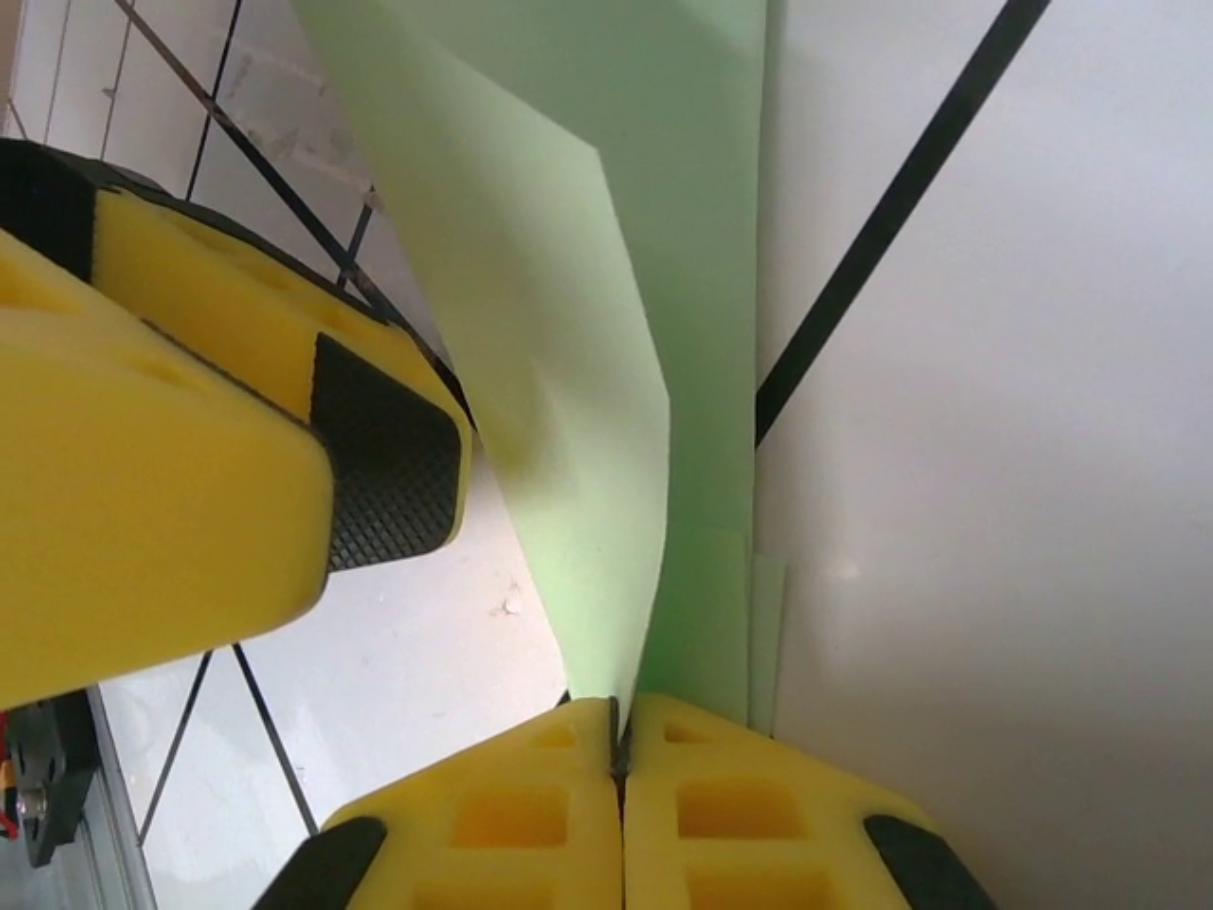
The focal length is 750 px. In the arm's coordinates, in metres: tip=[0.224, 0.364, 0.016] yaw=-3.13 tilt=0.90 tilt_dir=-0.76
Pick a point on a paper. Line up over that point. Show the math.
Paper: pixel (626, 380)
Going straight down, the gripper lands at: (652, 730)
Error right in the image ≈ 0.001 m
Error up in the image ≈ 0.046 m
Image right, in the arm's axes = (cos(yaw), sin(yaw)) = (cos(-3.13), sin(-3.13)) = (-1.000, -0.012)
Image up, in the arm's axes = (-sin(yaw), cos(yaw)) = (0.012, -1.000)
Move = error right × image right + error up × image up = 0.001 × (-1.000, -0.012) + 0.046 × (0.012, -1.000) = (0.000, -0.046) m
Goal = tip + move = (0.224, 0.364) + (0.000, -0.046) = (0.224, 0.318) m
Length of the move = √(0.000² + (-0.046)²) = 0.046 m
Lined up before the move (within 0.02 m)? 0.046 ≥ 0.02, so no
